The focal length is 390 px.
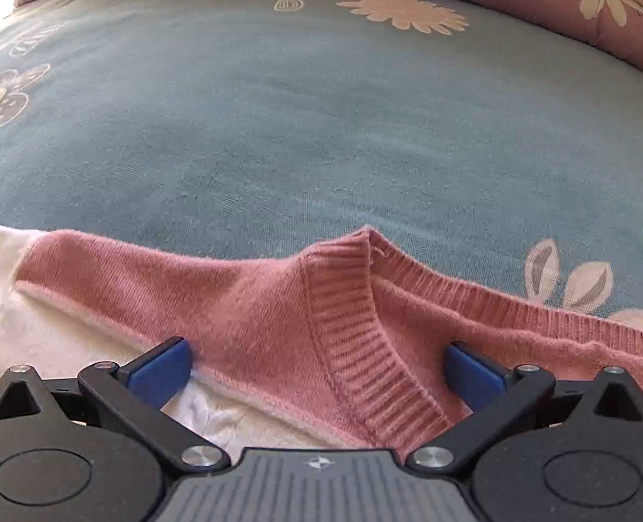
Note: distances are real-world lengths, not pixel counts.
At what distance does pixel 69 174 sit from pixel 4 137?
0.413 feet

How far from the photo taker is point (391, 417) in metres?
0.127

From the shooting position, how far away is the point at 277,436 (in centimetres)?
12.3

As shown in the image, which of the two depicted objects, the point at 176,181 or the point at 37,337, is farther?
the point at 176,181

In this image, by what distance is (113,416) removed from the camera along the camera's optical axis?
0.061 metres

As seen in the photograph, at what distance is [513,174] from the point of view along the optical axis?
20.7 cm

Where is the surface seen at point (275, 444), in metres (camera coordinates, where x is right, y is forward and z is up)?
(-0.015, 0.121, -0.062)

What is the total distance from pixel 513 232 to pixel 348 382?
11.4cm

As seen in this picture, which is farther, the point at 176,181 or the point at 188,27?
the point at 188,27

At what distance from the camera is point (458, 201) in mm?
192

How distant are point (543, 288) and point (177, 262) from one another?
0.165 metres

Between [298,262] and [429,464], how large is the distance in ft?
0.357

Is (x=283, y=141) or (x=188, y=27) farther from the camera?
(x=188, y=27)

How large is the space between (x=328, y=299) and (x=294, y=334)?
19 millimetres

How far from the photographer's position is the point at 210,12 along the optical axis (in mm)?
371

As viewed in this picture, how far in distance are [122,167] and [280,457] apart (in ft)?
0.670

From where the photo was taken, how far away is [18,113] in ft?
0.845

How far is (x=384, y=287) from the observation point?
6.07 inches

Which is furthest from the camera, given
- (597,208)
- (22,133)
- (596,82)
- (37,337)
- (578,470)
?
(596,82)

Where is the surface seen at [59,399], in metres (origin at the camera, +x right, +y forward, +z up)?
(-0.058, 0.069, -0.031)

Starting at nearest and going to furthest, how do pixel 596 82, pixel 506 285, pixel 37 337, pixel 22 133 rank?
pixel 37 337
pixel 506 285
pixel 22 133
pixel 596 82

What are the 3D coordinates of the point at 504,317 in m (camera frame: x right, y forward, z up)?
(0.076, 0.149, -0.024)

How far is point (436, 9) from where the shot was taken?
38.7 centimetres
